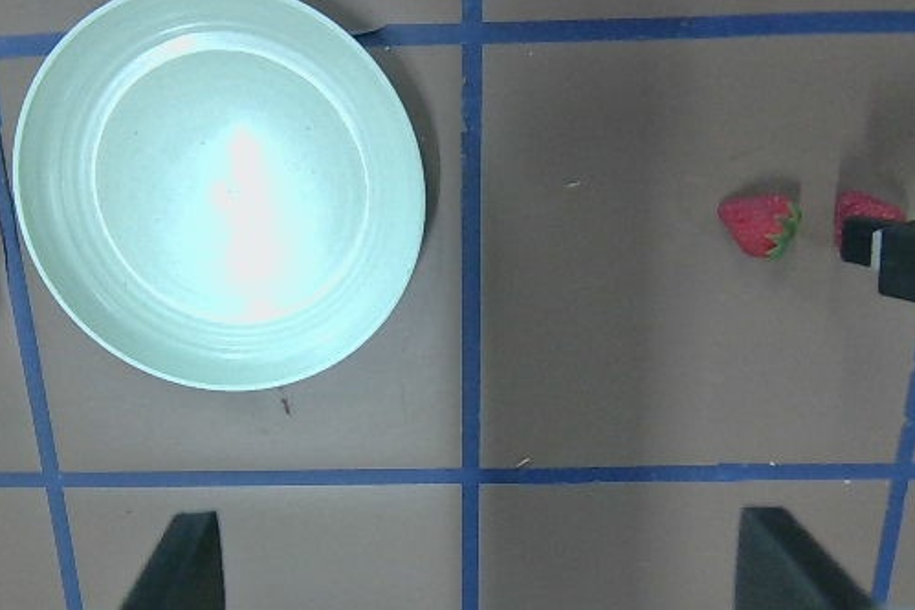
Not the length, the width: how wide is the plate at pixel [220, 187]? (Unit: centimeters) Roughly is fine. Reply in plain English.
It measures about 20 cm.
